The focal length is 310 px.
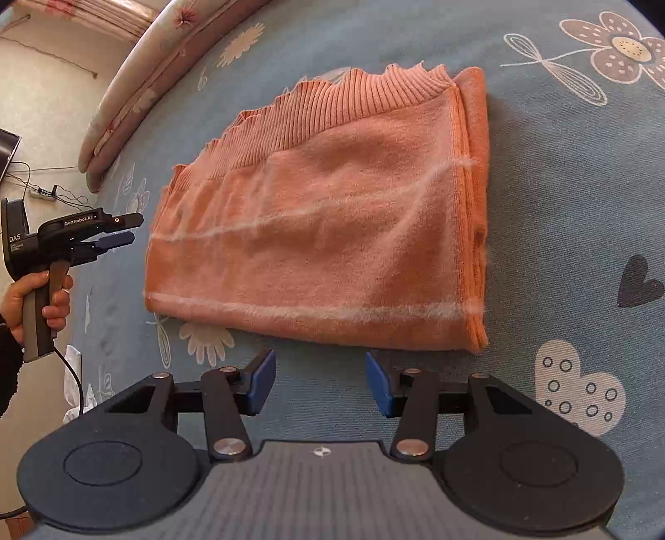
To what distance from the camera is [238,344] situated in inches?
12.70

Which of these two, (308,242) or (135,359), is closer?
(308,242)

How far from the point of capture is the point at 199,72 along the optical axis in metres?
0.635

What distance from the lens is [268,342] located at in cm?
29.6

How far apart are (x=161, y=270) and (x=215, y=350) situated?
0.560ft

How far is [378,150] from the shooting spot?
227 mm

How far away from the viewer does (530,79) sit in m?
0.179

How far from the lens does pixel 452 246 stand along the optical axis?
17.1 centimetres

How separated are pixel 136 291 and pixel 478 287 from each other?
1.916 ft

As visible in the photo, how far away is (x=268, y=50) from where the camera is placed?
444 millimetres

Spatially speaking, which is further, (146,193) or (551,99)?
(146,193)

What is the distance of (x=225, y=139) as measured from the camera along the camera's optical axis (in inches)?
16.00

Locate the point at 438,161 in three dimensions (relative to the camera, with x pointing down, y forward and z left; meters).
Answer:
(-0.084, 0.187, -0.078)

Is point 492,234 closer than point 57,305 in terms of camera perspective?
Yes

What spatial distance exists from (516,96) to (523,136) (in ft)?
0.149

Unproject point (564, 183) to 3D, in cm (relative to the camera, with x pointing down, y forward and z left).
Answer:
(-7.2, 16.1, -17.1)

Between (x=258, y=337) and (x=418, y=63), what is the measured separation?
1.089 ft

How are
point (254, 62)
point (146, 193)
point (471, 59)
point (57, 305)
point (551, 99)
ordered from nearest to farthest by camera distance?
point (551, 99), point (471, 59), point (57, 305), point (254, 62), point (146, 193)

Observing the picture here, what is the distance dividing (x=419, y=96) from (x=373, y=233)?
0.126 meters

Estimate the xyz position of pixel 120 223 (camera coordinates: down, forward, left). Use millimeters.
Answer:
(-72, 298, 233)

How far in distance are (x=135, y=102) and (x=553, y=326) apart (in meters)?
1.235

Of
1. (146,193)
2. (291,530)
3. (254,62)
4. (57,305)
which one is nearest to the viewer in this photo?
(291,530)

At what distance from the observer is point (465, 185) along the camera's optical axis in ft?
0.546
